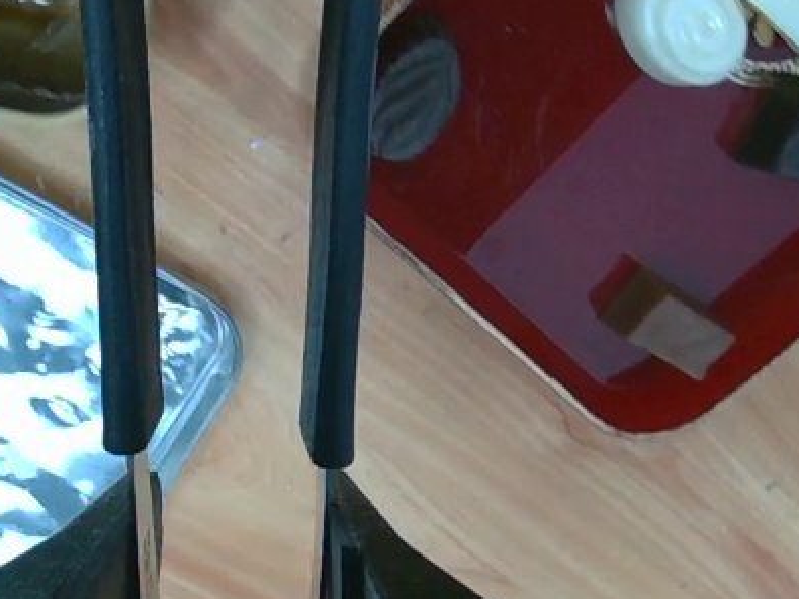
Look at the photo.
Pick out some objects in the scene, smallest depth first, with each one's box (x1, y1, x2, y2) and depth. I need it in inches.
1. dark chocolate: [372, 14, 461, 162], 8.5 in
2. dark chocolate: [601, 269, 734, 380], 10.2 in

